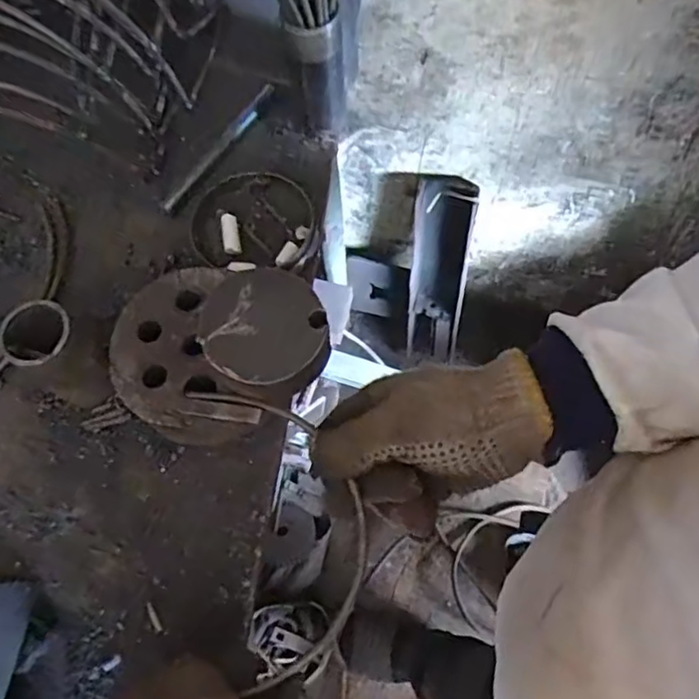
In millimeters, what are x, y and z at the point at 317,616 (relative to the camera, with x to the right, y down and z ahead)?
(-57, 482, 1099)

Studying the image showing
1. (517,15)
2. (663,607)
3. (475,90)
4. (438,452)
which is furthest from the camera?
(475,90)

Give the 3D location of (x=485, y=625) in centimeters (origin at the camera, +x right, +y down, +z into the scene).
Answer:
(25.7, 52.3, 115.7)

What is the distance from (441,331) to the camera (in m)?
1.27

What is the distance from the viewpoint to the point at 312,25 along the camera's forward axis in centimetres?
40.1

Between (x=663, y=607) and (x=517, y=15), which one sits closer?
(x=663, y=607)

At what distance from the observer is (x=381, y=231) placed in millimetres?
1188

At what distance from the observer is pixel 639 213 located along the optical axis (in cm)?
103.2

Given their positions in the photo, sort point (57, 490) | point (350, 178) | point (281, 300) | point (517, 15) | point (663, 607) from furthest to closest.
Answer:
point (350, 178) → point (517, 15) → point (57, 490) → point (281, 300) → point (663, 607)

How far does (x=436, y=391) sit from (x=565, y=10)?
2.059 feet

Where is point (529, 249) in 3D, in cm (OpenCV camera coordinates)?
(34.8, -19.3, 117.7)

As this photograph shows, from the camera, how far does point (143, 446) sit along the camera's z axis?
39.8cm

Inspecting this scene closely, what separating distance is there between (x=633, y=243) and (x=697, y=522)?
969 mm

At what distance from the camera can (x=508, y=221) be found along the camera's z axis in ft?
3.64

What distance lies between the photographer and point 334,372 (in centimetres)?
110.4

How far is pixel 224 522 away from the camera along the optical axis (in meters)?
0.38

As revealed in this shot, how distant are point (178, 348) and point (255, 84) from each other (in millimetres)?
265

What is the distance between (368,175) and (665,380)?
0.82 m

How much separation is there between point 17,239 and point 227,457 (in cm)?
24.5

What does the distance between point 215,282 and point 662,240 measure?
0.95m

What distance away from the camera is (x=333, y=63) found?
435 mm

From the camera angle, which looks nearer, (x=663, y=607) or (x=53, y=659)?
(x=663, y=607)

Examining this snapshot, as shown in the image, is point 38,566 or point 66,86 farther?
point 66,86
